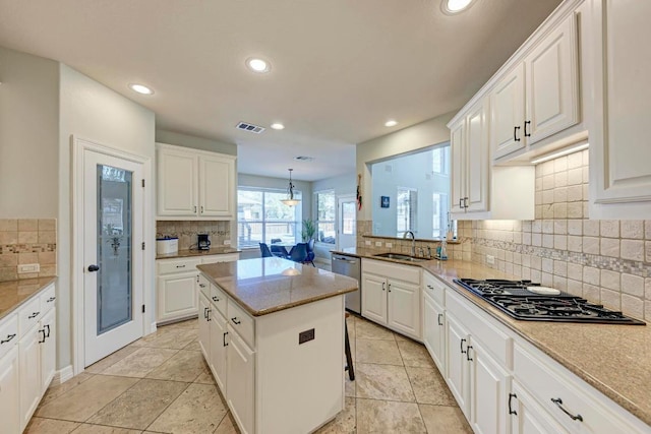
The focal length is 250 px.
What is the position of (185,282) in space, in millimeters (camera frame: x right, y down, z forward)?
(-1851, 861, 3369)

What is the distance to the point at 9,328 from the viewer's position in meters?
1.39

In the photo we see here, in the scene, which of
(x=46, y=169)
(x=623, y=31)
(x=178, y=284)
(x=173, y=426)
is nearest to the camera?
(x=623, y=31)

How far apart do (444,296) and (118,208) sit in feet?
10.8

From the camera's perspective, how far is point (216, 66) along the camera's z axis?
2.14m

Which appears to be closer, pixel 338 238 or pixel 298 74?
pixel 298 74

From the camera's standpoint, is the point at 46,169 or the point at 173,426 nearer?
the point at 173,426

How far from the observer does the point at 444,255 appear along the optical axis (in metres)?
2.97

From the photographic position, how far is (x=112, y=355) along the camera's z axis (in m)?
2.54

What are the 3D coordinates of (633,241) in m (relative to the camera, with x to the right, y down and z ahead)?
(1.52, 0.12, 1.26)

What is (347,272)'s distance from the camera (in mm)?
3533

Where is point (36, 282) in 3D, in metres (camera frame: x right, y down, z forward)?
(-2.16, 0.49, 1.90)

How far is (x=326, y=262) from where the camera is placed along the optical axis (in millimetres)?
7895

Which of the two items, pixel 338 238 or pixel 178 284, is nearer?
pixel 178 284

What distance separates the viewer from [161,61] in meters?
2.07

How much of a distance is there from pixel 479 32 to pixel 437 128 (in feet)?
4.83

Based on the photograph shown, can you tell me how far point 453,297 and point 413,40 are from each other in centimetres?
189

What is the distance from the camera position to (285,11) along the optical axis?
1.56 meters

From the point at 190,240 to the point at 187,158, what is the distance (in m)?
1.28

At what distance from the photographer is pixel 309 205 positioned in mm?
8672

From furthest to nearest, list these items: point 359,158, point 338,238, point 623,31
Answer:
point 338,238 → point 359,158 → point 623,31

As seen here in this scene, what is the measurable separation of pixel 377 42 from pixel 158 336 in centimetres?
370

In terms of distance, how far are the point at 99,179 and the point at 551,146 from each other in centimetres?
360
